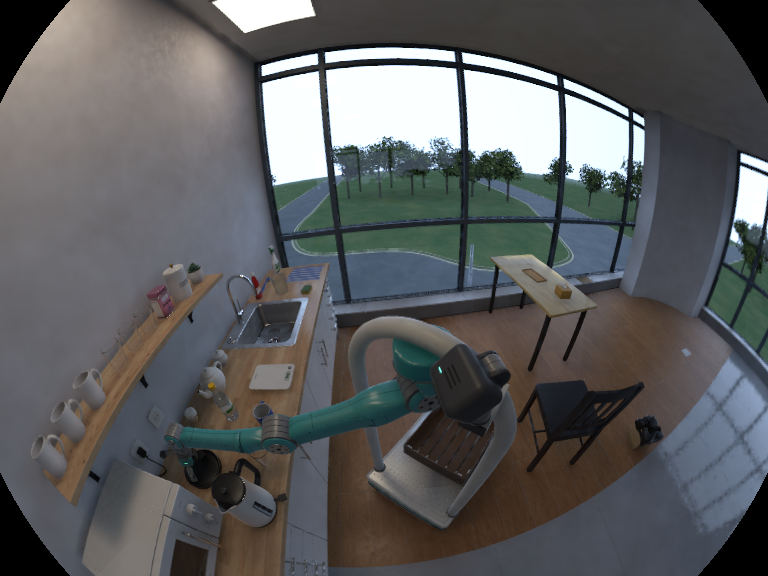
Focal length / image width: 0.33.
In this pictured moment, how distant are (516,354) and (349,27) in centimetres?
346.0

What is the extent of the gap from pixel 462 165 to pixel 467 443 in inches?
100.10

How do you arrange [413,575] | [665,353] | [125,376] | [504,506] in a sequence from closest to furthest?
1. [125,376]
2. [413,575]
3. [504,506]
4. [665,353]

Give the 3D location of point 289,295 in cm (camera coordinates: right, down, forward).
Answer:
(-72.1, 5.7, 187.0)

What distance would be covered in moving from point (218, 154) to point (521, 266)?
9.709 ft

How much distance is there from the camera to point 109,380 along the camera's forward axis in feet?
1.465

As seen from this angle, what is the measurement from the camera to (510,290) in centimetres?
307.0

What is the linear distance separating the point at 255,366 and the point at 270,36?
2512mm

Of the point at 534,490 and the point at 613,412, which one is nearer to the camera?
the point at 613,412

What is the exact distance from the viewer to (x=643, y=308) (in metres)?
2.598

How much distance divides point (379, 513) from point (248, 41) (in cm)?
364.1

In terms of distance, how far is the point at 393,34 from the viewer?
153.1 cm

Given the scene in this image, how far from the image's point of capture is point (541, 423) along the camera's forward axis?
5.248ft

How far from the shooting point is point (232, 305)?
1.480 m

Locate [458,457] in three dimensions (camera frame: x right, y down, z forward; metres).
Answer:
(0.455, 1.035, 1.286)

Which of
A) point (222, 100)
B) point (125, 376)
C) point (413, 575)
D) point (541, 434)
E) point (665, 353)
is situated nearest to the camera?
point (125, 376)

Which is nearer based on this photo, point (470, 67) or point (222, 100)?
point (222, 100)

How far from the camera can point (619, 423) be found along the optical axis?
4.372ft

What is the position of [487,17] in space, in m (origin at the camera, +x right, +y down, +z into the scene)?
(0.815, -2.130, 1.082)

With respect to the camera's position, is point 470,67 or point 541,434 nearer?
point 541,434

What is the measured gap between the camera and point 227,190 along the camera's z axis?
155.6 cm

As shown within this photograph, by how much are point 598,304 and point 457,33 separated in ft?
12.710

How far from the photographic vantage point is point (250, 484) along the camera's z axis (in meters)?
0.535
